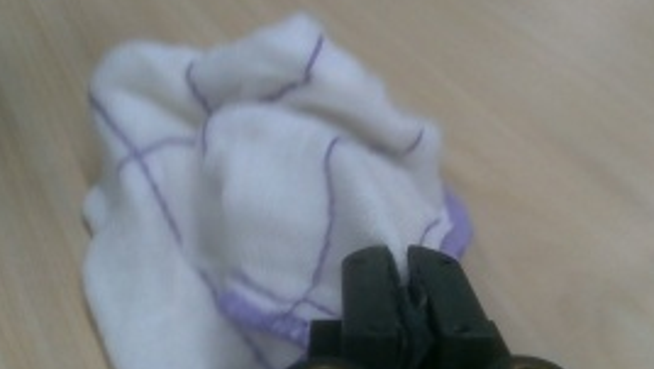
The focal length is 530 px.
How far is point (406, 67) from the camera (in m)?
0.252
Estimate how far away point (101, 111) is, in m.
0.170
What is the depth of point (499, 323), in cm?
17.5
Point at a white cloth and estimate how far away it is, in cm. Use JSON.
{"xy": [269, 169], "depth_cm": 14.3}
